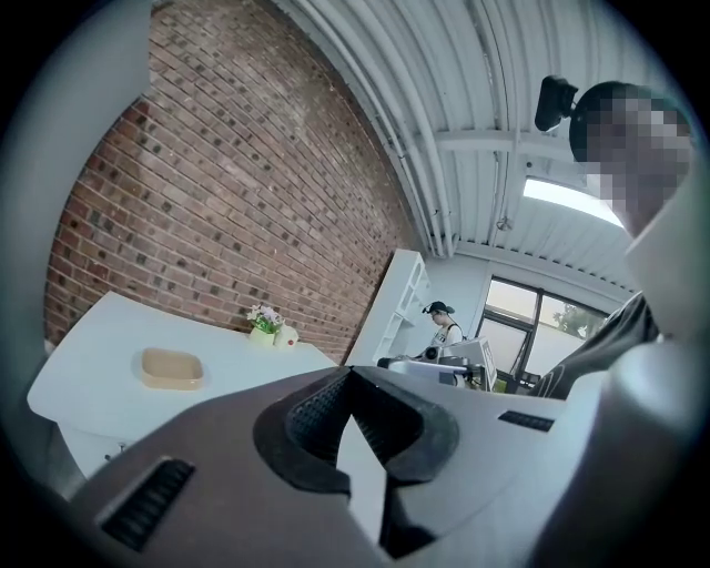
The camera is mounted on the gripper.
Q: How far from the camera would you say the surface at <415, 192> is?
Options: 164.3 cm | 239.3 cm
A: 164.3 cm
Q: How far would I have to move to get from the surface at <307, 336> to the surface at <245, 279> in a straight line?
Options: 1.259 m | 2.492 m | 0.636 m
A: 0.636 m
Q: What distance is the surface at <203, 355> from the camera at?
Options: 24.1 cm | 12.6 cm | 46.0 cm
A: 46.0 cm
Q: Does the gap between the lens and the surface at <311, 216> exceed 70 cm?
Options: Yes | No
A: Yes
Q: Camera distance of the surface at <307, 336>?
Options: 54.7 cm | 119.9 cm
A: 119.9 cm
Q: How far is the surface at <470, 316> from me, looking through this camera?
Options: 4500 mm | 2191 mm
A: 2191 mm
